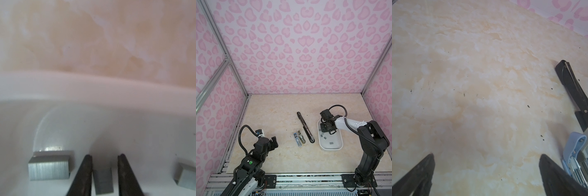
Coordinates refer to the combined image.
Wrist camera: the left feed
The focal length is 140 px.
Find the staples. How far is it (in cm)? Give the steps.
Position in the image: (103, 182)
Endpoints: (101, 169), (105, 194)
Apparent span = sqrt((105 - 101)**2 + (194 - 169)**2) = 25 px
Physical span ~ 1.7 cm
Distance from the camera = focal length * physical span / apparent span = 140 * 1.7 / 25 = 9.5 cm
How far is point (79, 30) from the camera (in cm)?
9.0
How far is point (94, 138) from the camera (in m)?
0.094
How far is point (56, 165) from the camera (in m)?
0.091
